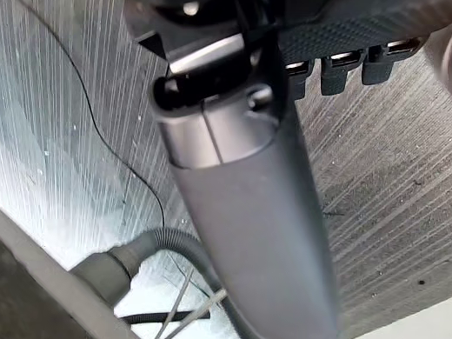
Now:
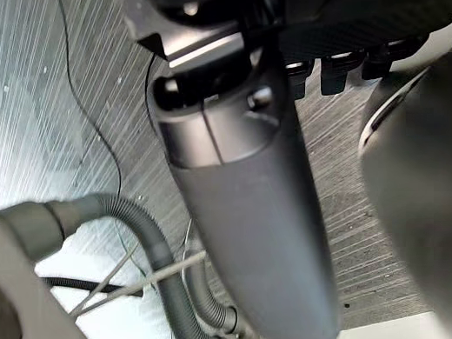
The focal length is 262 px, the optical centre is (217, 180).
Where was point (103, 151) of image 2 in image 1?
[140, 187]
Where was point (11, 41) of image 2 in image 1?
[41, 110]
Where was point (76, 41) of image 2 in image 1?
[95, 94]
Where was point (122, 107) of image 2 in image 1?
[148, 141]
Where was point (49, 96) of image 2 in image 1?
[84, 149]
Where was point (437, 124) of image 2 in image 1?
moved
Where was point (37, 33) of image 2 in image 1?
[61, 97]
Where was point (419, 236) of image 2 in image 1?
moved
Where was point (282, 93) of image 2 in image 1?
on the gripper
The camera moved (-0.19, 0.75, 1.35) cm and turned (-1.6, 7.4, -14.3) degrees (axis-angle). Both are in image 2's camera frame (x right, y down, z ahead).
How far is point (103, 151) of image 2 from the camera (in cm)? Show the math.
In image 1: (140, 187)
Lens distortion: small
Corrected for the turn = (140, 187) rotated by (1.6, -7.4, 14.3) degrees = (103, 155)
Parallax in y = 155 - 151 = 4 px, too small to triangulate
Depth ~ 81.7 cm
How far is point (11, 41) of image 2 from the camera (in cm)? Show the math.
In image 1: (41, 110)
Lens distortion: small
Corrected for the turn = (41, 110) rotated by (1.6, -7.4, 14.3) degrees = (12, 44)
Parallax in y = 44 - 41 = 3 px, too small to triangulate
Depth ~ 78.5 cm
